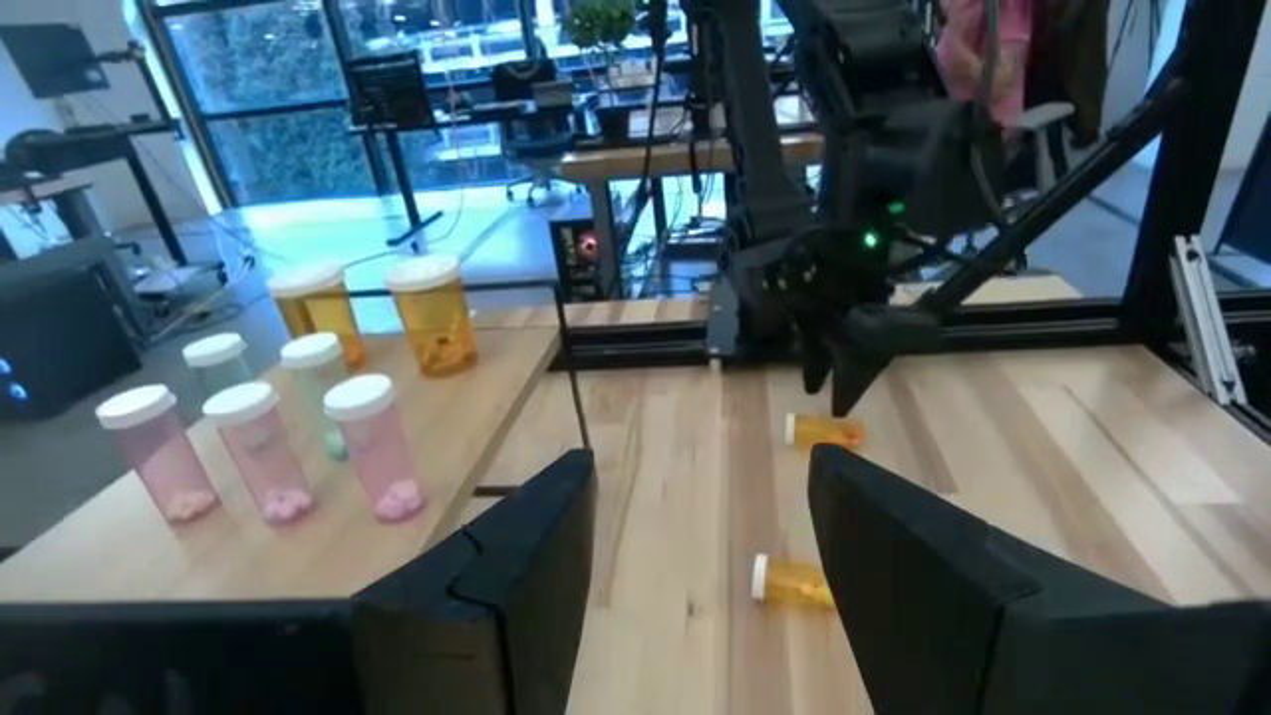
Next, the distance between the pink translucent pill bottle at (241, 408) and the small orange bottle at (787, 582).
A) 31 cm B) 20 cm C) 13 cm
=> A
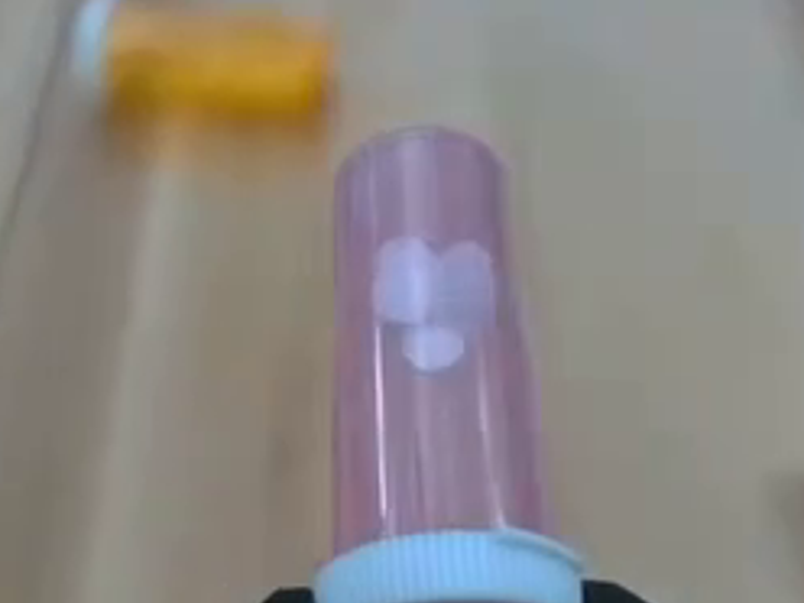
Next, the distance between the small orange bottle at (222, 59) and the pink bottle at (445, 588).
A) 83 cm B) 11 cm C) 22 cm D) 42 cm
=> C
